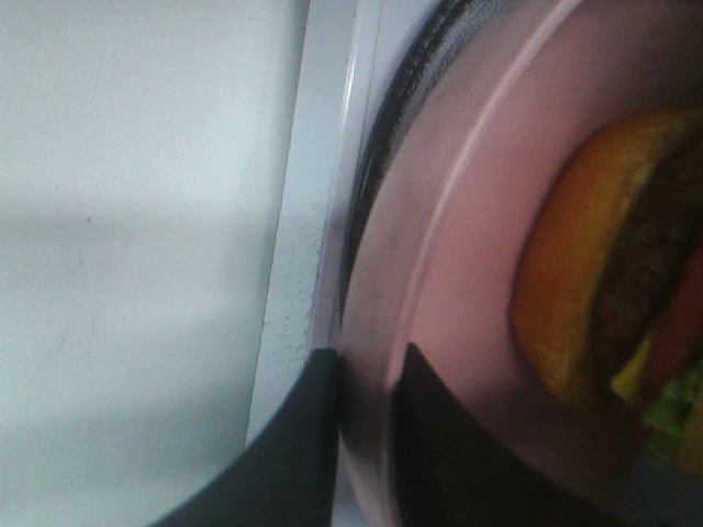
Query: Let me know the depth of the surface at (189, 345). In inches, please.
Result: 7.7 in or so.
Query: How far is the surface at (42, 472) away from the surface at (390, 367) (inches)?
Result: It comes to 5.7 in.
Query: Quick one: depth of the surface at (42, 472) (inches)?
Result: It's roughly 7.0 in from the lens.
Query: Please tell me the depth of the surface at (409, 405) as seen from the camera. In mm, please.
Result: Somewhere near 93 mm.
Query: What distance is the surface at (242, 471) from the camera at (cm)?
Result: 6.9 cm or so.
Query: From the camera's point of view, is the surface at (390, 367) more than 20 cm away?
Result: no
